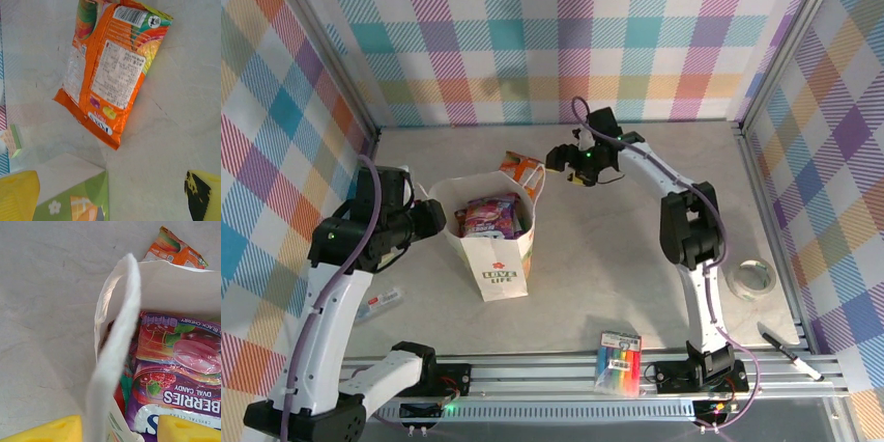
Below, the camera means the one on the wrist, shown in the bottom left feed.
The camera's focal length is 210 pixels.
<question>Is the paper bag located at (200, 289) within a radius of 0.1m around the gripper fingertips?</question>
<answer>no</answer>
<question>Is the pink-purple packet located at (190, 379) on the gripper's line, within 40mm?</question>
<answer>no</answer>
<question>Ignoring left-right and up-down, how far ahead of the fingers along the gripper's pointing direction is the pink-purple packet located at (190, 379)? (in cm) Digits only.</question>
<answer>9.8</answer>
